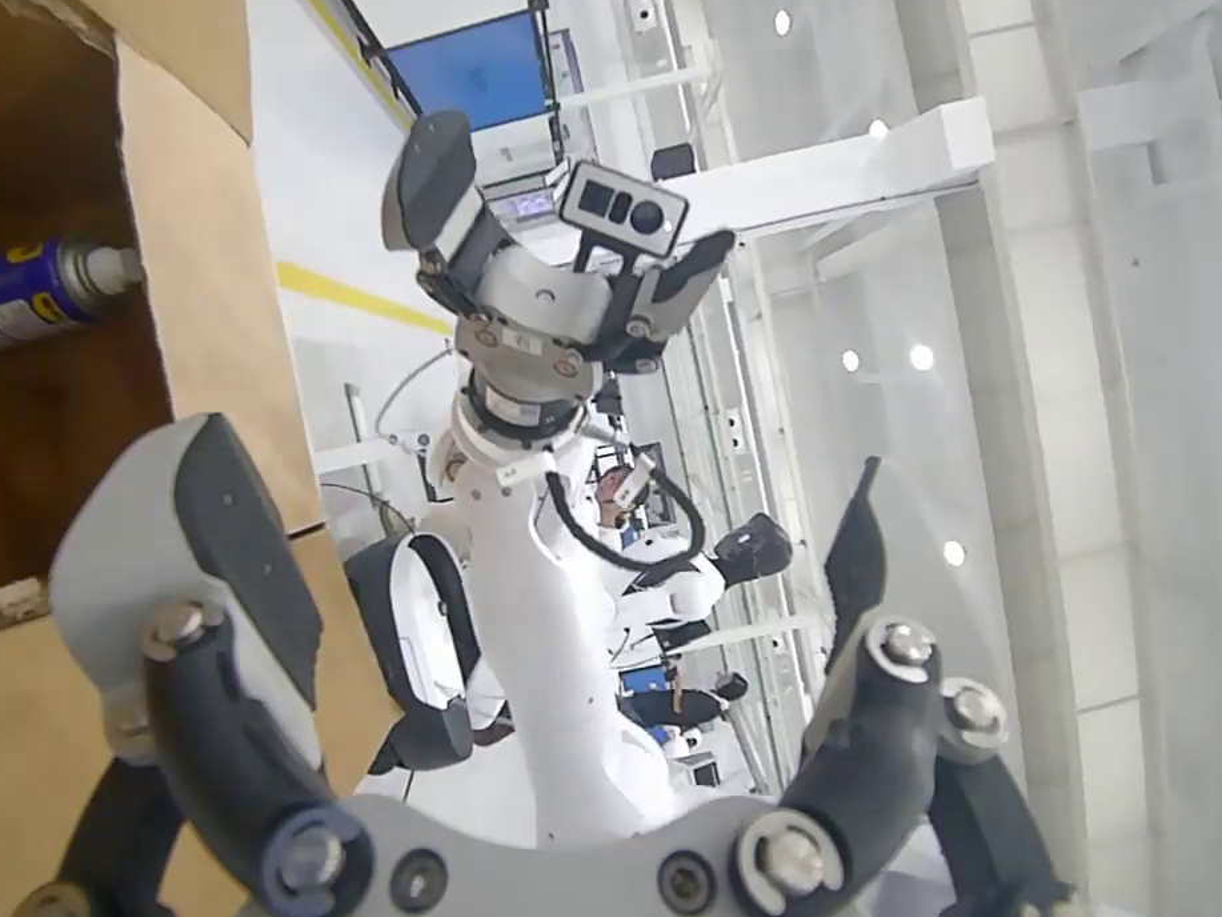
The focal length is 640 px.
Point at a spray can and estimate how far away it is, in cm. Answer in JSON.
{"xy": [7, 295], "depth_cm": 28.9}
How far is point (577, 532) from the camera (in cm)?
37.8
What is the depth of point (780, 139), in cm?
655.9
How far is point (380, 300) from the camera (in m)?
3.29
